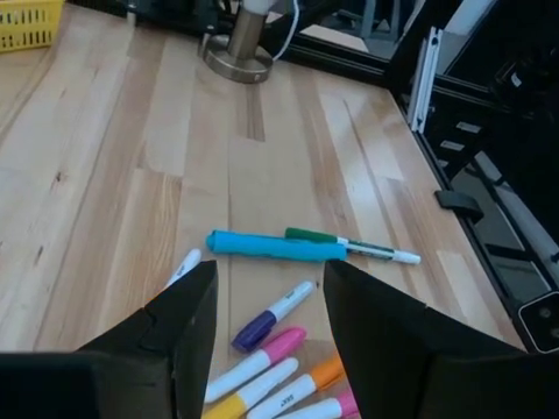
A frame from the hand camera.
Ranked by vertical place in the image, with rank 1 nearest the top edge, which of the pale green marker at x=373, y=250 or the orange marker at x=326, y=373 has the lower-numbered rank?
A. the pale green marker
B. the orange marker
A
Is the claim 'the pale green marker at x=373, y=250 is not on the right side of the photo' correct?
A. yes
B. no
B
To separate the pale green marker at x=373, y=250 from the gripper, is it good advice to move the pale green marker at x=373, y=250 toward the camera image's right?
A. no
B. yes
B
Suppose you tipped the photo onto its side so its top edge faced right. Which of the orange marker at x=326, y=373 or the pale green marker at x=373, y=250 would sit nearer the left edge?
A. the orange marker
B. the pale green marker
A
